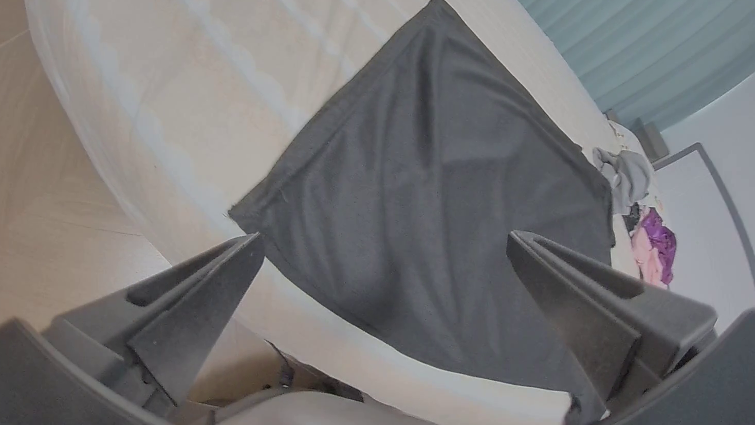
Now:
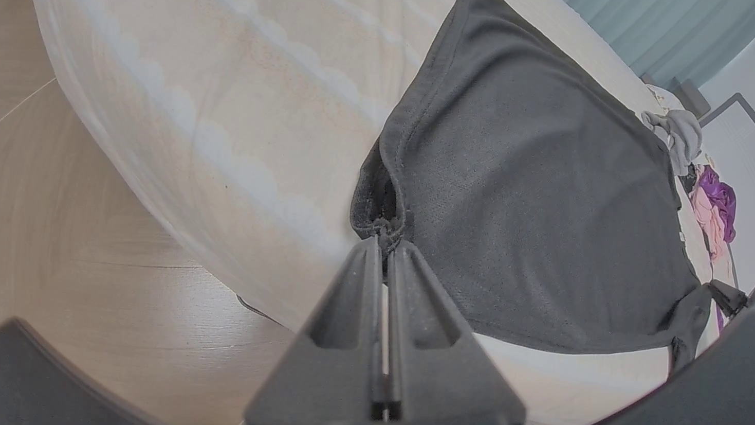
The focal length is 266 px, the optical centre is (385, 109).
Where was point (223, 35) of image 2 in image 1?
[173, 31]
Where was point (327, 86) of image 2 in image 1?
[256, 89]
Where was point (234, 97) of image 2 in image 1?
[172, 90]
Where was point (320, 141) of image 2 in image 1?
[239, 139]
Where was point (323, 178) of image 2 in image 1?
[234, 172]
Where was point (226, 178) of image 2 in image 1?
[156, 159]
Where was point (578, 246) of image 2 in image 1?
[475, 269]
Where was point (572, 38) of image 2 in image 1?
[535, 67]
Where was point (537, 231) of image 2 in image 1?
[431, 248]
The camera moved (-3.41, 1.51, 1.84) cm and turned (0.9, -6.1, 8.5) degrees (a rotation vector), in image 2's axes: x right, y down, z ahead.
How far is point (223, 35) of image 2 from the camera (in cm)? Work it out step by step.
Match in image 1: (173, 31)
Lens distortion: too large to triangulate
Depth ≈ 14.4 cm
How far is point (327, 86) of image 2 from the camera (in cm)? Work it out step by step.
Match in image 1: (256, 89)
Lens distortion: too large to triangulate
Depth ≈ 15.8 cm
